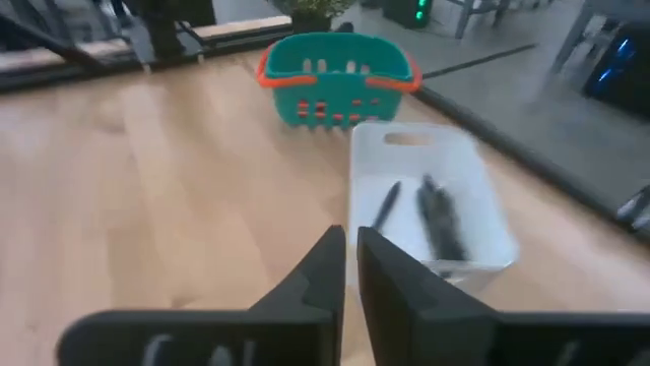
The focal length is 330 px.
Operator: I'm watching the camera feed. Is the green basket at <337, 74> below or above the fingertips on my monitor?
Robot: The green basket at <337, 74> appears above the fingertips in the photo.
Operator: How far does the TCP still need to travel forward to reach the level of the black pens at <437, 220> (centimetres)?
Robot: That'd be 25.4 cm.
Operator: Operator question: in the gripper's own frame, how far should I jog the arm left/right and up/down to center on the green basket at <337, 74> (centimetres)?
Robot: Move the gripper 0.7 cm to the right and 3.5 cm up.
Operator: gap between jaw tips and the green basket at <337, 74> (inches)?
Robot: About 14.8 in straight-line.
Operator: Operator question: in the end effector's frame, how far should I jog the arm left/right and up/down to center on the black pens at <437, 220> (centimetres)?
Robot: To line the gripper up with the black pens at <437, 220> in its own frame, it should move 12.4 cm to the right and 12.4 cm down.
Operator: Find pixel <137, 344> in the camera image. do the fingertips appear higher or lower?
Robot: In the camera image, the fingertips appear higher than pixel <137, 344>.
